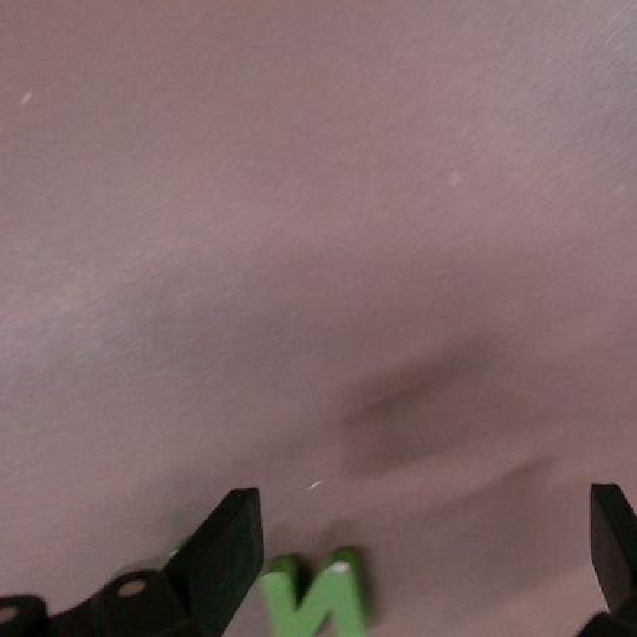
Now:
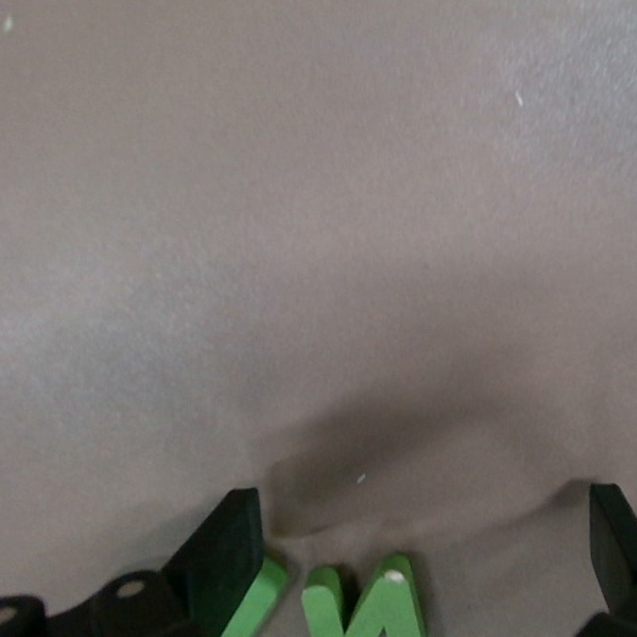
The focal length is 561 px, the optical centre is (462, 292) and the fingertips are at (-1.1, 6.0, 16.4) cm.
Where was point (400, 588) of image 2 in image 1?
[346, 577]
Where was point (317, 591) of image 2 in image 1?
[274, 577]
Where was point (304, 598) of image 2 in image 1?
[263, 583]
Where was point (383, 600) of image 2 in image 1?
[331, 586]
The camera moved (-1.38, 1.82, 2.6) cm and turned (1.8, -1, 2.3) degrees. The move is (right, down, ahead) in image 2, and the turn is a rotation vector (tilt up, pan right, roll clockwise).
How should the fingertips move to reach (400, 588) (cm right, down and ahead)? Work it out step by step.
Match in image 1: (346, 577)
Lens distortion: small
With the camera's turn undone = (346, 577) rotated by (-1.8, 1, -2.3) degrees = (366, 603)
Parallax in x = 366 - 400 = -34 px
Pixels from centre = 366 - 462 = -96 px
Depth = (focal length * move right - pixels from centre * move ahead) / parallax = (561 * (-1.38) - (-96) * 2.6) / (-34) = (-774.18 - (-249.6)) / (-34) = -524.58 / (-34) = 15.4 cm
Right of the camera = (x - centre x) * depth / focal length = (400 - 462) * 15.4 / 561 = -1.7 cm
Down from the camera = (y - centre y) * depth / focal length = (588 - 292) * 15.4 / 561 = 8.1 cm
From the fingertips = (right, down, depth) - fingertips = (-1.7, 8.1, 15.4) - (-1.1, 6.0, 16.4) = (-0.6, 2.1, -1.0) cm
Would closing now pinch that exact spot? no
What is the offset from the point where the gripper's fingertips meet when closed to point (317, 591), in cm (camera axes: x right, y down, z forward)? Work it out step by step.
Match in image 1: (274, 577)
Lens distortion: small
With the camera's turn undone = (274, 577) rotated by (-1.8, 1, -2.3) degrees = (294, 605)
Parallax in x = 294 - 317 = -23 px
Pixels from centre = 294 - 462 = -168 px
Depth = (focal length * move right - pixels from centre * move ahead) / parallax = (561 * (-1.38) - (-168) * 2.6) / (-23) = (-774.18 - (-436.8)) / (-23) = -337.38 / (-23) = 14.7 cm
Right of the camera = (x - centre x) * depth / focal length = (317 - 462) * 14.7 / 561 = -3.8 cm
Down from the camera = (y - centre y) * depth / focal length = (591 - 292) * 14.7 / 561 = 7.8 cm
From the fingertips = (right, down, depth) - fingertips = (-3.8, 7.8, 14.7) - (-1.1, 6.0, 16.4) = (-2.7, 1.8, -1.7) cm
Would closing now pinch that exact spot? maybe
